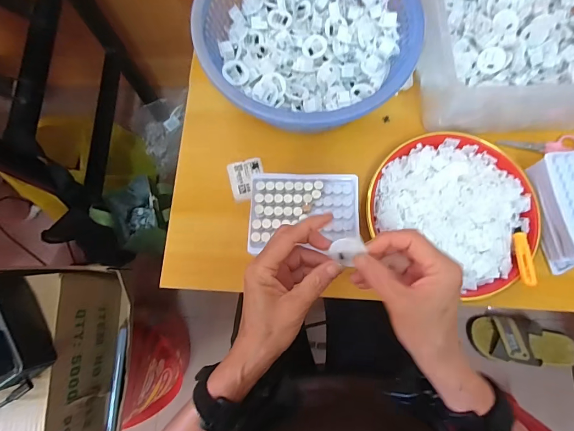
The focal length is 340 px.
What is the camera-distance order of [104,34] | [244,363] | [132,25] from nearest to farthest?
[244,363]
[104,34]
[132,25]

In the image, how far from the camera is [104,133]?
2.360 ft

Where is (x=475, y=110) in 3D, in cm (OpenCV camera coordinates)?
(25.7, -14.3, 45.7)

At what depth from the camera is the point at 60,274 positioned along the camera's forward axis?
1.500ft

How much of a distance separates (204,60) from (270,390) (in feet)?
1.199

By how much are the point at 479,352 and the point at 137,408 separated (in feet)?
2.609

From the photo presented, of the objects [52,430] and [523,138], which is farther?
[523,138]

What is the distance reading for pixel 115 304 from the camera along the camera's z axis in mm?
568

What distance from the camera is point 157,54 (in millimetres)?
927

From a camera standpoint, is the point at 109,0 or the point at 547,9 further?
the point at 109,0

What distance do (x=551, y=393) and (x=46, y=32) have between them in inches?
57.34

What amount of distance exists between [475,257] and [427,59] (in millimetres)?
278

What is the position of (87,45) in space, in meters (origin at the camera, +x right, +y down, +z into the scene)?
(-0.578, -0.494, 1.038)

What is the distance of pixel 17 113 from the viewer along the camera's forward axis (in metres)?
0.509

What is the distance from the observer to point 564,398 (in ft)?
3.081

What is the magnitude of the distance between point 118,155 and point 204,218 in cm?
51.2

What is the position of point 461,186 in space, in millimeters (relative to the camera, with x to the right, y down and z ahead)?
(228, -37, 436)

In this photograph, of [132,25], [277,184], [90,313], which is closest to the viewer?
[277,184]

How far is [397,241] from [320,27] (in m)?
0.337

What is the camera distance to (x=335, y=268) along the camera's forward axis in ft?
0.950

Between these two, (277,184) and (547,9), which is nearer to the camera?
(277,184)

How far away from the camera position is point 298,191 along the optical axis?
410 mm

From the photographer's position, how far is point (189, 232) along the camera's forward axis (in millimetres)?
487
